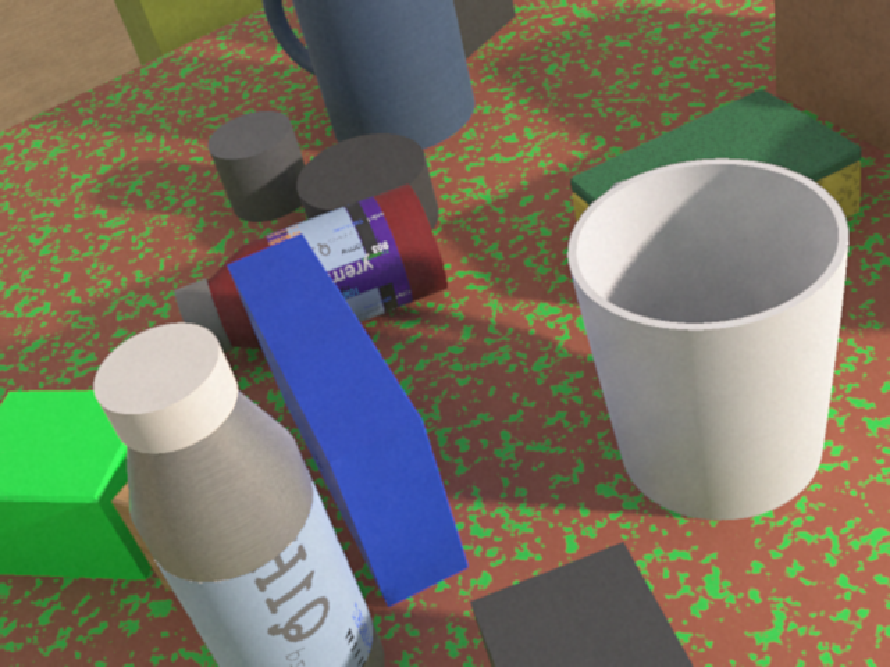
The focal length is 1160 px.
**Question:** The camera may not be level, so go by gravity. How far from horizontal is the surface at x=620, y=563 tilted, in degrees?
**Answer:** 0 degrees

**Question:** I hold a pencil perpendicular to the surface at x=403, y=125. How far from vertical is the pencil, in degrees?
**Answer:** 90 degrees

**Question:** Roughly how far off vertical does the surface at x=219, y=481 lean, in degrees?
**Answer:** 20 degrees

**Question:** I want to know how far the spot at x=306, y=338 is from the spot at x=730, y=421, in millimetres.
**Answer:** 130 mm

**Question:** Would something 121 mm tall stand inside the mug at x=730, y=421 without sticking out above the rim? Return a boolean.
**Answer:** false

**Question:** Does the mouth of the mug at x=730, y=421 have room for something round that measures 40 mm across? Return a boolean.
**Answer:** true

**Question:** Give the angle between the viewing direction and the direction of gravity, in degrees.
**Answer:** 50 degrees

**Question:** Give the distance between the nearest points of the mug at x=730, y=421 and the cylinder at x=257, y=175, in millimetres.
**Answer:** 184 mm

